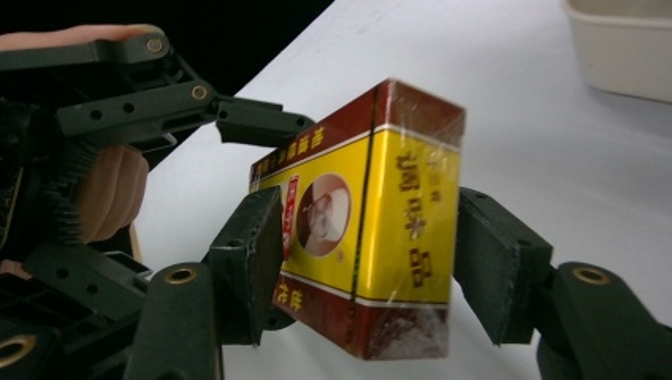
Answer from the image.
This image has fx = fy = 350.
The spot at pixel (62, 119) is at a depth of 10.6 centimetres.
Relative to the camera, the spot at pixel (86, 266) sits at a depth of 10.3 centimetres.
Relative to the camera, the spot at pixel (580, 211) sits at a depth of 15.0 centimetres.
